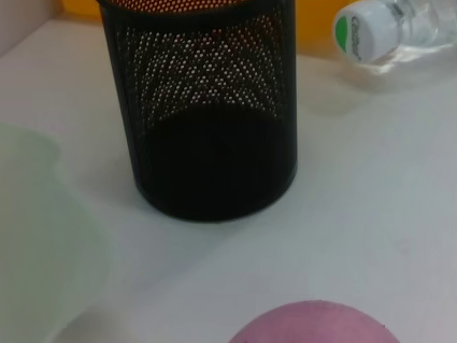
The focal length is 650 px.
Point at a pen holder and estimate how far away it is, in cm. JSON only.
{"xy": [199, 72], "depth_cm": 24.9}
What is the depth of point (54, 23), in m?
0.462
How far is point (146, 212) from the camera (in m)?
0.300
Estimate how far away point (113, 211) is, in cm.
30.4
